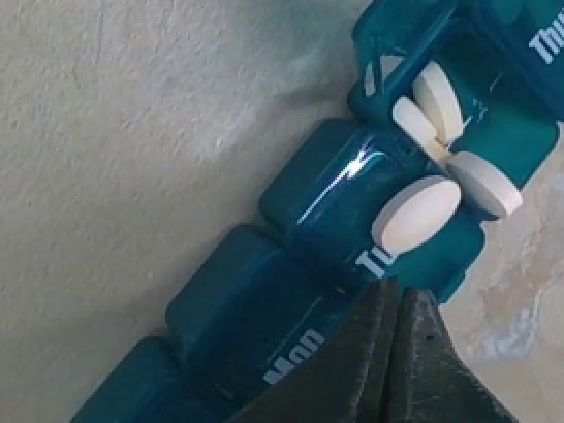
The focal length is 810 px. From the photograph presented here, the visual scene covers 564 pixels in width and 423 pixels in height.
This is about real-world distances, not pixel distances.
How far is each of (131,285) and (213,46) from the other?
0.163 feet

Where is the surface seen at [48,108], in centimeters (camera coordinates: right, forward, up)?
(-4.1, 15.4, 1.9)

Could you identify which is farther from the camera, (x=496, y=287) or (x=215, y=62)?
(x=496, y=287)

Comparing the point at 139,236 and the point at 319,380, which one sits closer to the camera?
the point at 319,380

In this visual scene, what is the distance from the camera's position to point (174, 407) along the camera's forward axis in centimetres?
15.2

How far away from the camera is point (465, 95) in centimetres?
17.7

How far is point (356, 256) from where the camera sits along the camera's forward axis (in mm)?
155

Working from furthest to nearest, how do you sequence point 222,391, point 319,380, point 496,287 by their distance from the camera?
point 496,287 > point 222,391 > point 319,380

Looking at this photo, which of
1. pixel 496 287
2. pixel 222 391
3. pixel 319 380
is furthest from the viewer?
pixel 496 287

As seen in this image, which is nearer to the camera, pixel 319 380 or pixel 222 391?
pixel 319 380

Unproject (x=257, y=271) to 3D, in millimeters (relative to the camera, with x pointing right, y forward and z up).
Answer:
(-4, 152, -11)

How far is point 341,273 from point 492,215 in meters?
0.04

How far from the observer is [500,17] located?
0.15 metres

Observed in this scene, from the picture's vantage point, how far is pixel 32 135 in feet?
0.51

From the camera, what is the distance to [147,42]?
157 mm

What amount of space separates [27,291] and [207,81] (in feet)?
0.17

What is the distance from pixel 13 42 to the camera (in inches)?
5.89

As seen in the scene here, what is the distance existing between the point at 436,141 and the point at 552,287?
62 millimetres

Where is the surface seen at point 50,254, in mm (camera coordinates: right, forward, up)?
(-42, 161, -8)

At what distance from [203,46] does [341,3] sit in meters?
0.03

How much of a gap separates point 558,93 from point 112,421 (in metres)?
0.11

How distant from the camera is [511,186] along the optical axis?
16.1 centimetres

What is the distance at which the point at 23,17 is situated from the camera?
0.15 m
